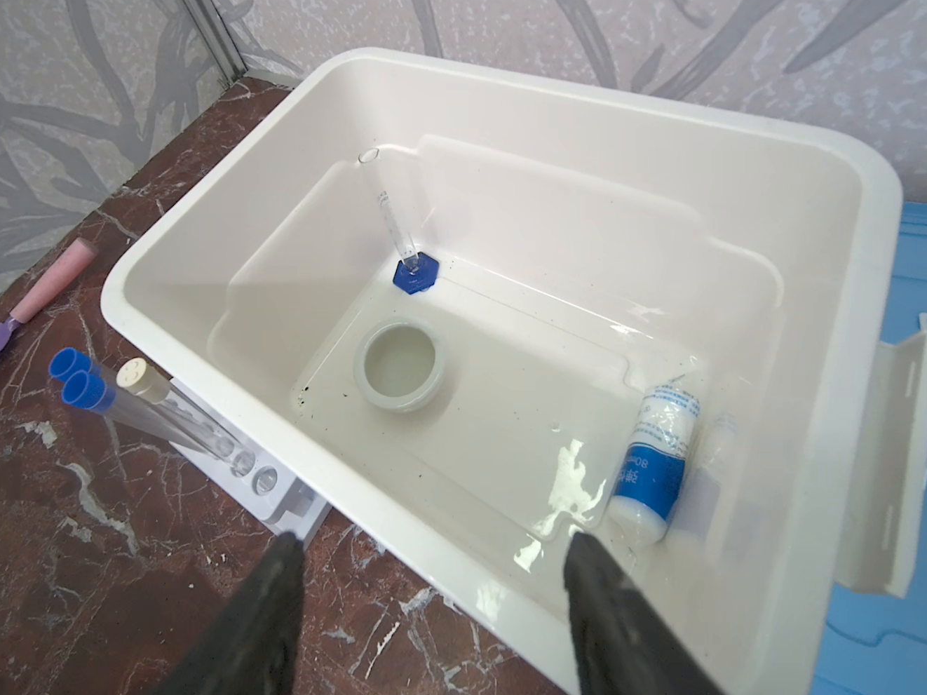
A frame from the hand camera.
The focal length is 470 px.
Horizontally in the frame, is the hand to the right or left of the blue-labelled bottle at pixel (655, 471)?
a: left b: right
Answer: a
in this photo, which way does the blue-labelled bottle at pixel (655, 471) have to slide to end up at the white bin at pixel (501, 77): right or left?
a: left b: right
Answer: a
Looking at the picture, would you say the blue-labelled bottle at pixel (655, 471) is left or right of the blue-based cylinder at pixel (413, 275)?
a: left b: right
Answer: b
which way does the blue-based cylinder at pixel (413, 275) move in the image to get to the blue-labelled bottle at pixel (655, 471), up or down?
a: up b: down
Answer: b
